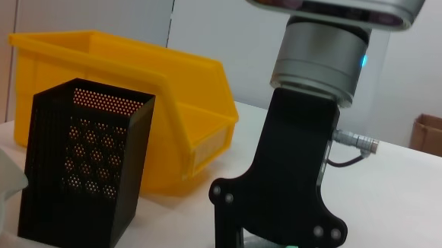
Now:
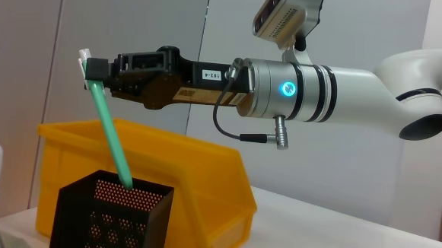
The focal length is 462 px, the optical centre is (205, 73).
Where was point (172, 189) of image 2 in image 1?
[153, 96]
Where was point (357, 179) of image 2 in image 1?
hidden
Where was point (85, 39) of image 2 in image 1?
out of view
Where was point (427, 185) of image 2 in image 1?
[400, 101]
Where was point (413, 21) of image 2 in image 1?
out of view
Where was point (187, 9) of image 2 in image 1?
out of view
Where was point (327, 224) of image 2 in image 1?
hidden
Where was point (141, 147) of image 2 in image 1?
[121, 59]
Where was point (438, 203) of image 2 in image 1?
[410, 118]
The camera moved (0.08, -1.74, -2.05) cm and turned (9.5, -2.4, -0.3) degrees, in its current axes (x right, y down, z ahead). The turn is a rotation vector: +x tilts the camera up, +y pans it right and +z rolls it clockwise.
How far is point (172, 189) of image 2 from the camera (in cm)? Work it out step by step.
In image 1: (153, 96)
Lens distortion: small
Corrected for the turn = (153, 96) rotated by (-9.5, 2.4, 0.3) degrees = (171, 174)
Shift in y = 174 - 189 = -15 px
Pixels from centre = 174 - 73 = 101 px
Depth = (focal length * move down - pixels from centre * move ahead) / shift = (462 * (-1.74) - 101 * (-2.05)) / (-15) = (-803.88 - (-207.05)) / (-15) = -596.83 / (-15) = 39.8 cm
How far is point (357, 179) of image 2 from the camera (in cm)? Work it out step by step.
In image 1: hidden, so can't triangulate
Depth: about 84.8 cm
